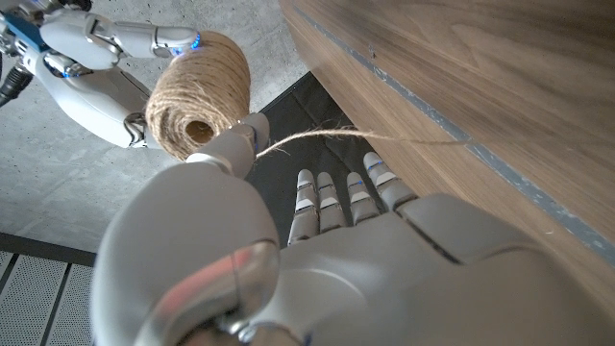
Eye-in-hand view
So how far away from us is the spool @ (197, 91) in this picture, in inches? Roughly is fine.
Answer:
Roughly 5 in.
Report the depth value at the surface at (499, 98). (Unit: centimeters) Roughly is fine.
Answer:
Close to 17 cm.
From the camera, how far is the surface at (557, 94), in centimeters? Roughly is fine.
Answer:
About 13 cm.
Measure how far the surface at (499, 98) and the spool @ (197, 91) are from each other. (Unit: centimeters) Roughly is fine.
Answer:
Looks like 23 cm.
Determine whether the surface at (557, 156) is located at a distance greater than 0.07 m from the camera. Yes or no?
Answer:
Yes.
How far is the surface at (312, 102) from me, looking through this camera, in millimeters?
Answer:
Approximately 836 mm.
